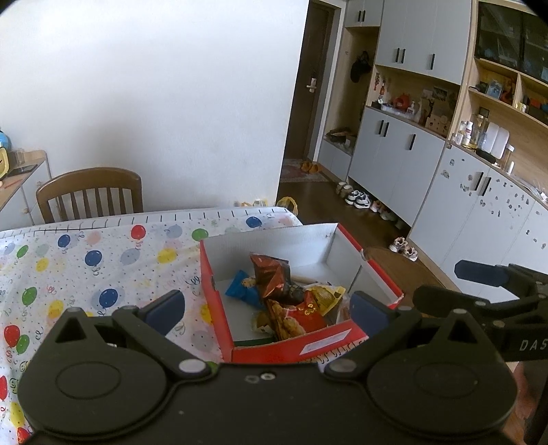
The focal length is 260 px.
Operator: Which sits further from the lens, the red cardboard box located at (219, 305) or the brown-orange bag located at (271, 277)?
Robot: The brown-orange bag.
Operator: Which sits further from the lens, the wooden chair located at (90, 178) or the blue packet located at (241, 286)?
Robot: The wooden chair.
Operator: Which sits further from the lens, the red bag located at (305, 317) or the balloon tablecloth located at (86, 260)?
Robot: The balloon tablecloth.
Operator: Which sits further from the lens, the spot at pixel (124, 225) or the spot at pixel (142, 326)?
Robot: The spot at pixel (124, 225).
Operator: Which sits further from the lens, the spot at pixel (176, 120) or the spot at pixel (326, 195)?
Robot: The spot at pixel (326, 195).
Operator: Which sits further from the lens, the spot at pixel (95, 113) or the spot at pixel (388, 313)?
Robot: The spot at pixel (95, 113).
